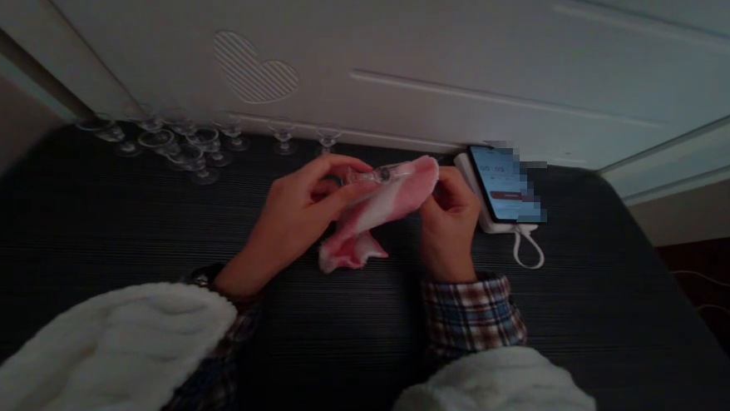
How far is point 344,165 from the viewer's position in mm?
211

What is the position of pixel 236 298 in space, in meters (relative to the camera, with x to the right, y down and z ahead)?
(-0.088, 0.083, 0.192)

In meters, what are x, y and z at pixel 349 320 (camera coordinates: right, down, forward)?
(-0.017, 0.161, 0.305)

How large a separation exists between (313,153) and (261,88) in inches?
4.62

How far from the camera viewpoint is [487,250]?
0.340m

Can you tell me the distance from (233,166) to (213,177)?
30 mm

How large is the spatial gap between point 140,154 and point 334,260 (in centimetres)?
28.5

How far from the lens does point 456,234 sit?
226 mm

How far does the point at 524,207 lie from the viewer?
0.322 metres

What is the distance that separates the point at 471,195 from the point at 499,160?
0.554ft

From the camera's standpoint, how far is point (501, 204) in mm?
319

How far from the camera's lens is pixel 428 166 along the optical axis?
21.3 centimetres

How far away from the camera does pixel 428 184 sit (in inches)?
8.19

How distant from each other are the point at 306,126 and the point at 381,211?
6.67 inches

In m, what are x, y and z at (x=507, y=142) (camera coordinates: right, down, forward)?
(0.197, -0.115, 0.353)

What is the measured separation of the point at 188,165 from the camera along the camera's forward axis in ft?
0.883

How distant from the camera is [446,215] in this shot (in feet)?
0.730
